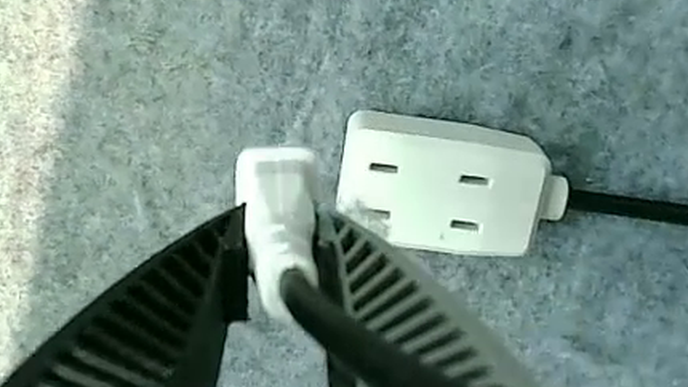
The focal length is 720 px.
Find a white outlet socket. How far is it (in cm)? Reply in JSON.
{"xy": [444, 183], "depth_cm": 17.7}
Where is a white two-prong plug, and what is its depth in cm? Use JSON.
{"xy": [272, 199], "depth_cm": 13.2}
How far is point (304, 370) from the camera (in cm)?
22.0
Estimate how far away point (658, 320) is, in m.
0.199
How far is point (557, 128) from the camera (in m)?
0.189
